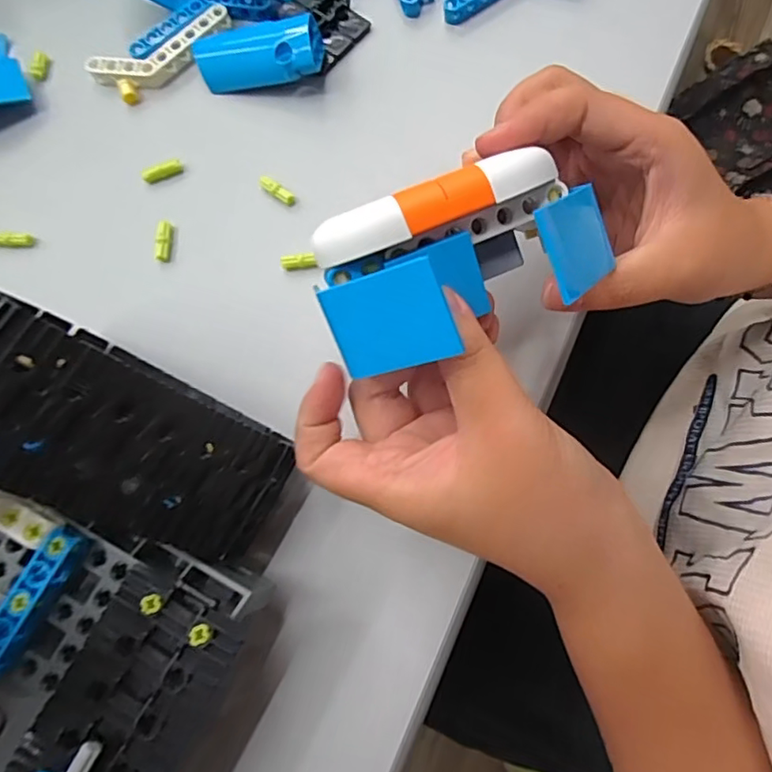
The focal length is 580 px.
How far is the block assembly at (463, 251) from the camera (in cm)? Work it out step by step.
Edge pixels: (323, 313), (599, 207)
Real size ≈ 9.8 cm
Apparent size = √((599 − 323)² + (313 − 207)²) = 296 px
Depth = focal length × real size ÷ apparent size = 580 × 9.8 ÷ 296 = 19.2 cm
